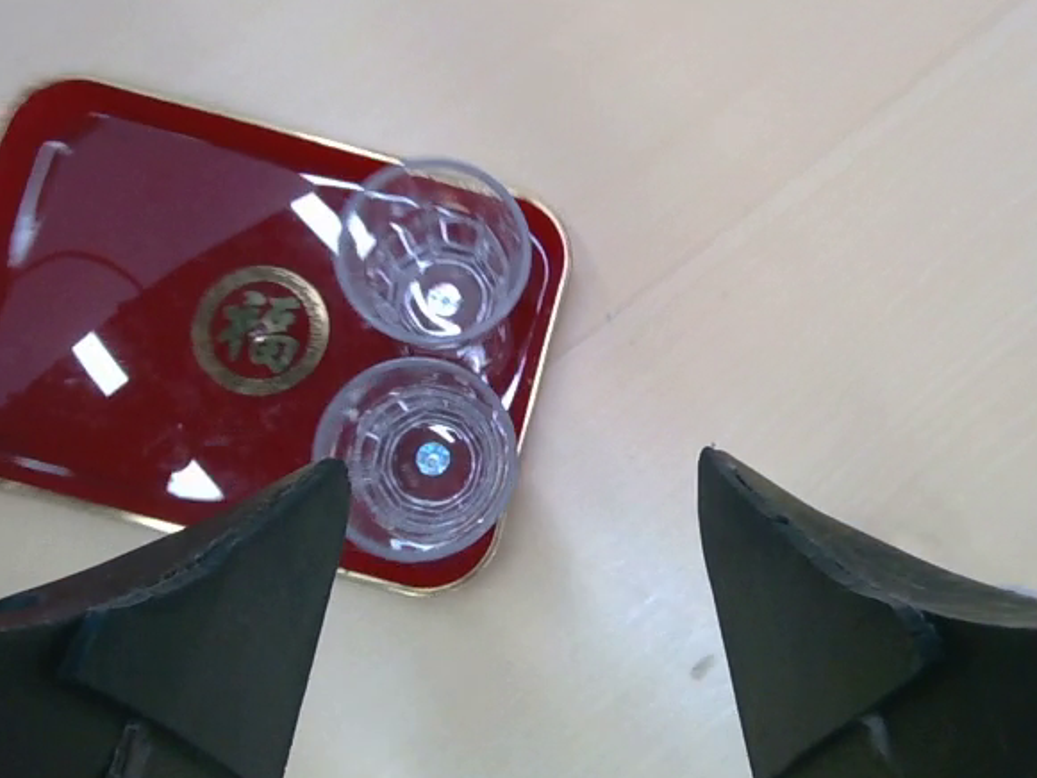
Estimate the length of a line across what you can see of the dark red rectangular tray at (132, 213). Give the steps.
Real size ≈ 16.8 cm
Edge pixels: (130, 515), (231, 119)
Apparent size = √((231 - 130)² + (515 - 119)²) = 409 px
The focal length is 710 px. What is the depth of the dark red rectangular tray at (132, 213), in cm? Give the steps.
Depth = focal length × real size / apparent size = 710 × 16.8 / 409 = 29.2 cm
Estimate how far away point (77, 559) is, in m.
0.275
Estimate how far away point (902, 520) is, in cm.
30.2
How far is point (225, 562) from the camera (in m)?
0.093
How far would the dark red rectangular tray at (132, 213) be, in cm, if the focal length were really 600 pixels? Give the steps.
Depth = focal length × real size / apparent size = 600 × 16.8 / 409 = 24.6 cm
